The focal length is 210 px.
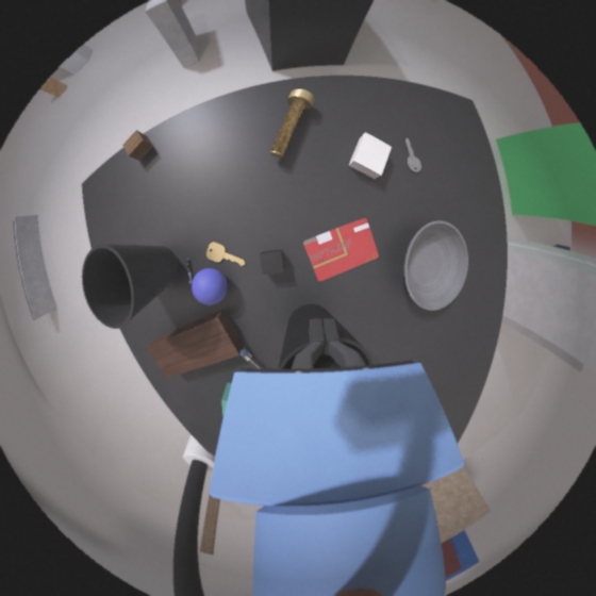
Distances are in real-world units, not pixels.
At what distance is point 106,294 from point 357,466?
0.262 meters

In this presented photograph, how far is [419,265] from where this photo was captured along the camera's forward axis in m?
0.256

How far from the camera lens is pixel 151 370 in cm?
28.5

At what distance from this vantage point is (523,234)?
0.943 metres

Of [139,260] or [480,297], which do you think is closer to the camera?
[139,260]

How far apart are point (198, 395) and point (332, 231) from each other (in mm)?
336

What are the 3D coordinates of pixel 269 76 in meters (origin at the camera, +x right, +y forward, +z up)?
(-0.144, 0.606, 1.131)

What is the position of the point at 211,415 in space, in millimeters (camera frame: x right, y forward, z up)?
(-163, 321, -221)

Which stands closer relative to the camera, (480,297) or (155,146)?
(155,146)

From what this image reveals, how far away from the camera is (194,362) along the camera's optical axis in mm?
248

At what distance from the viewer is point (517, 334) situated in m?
1.269

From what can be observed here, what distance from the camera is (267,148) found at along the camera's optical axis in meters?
0.202

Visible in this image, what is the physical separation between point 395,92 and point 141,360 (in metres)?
0.603

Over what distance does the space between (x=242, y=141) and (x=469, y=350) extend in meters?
0.548

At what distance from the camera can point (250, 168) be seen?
0.209 m

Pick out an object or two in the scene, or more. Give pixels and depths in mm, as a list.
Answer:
- ball (209, 286): 208 mm
- block (196, 345): 241 mm
- card (341, 249): 246 mm
- cup (114, 283): 172 mm
- pencil (250, 359): 274 mm
- key (221, 253): 235 mm

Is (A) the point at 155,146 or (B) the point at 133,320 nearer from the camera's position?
(A) the point at 155,146

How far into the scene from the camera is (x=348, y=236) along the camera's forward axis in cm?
24.2
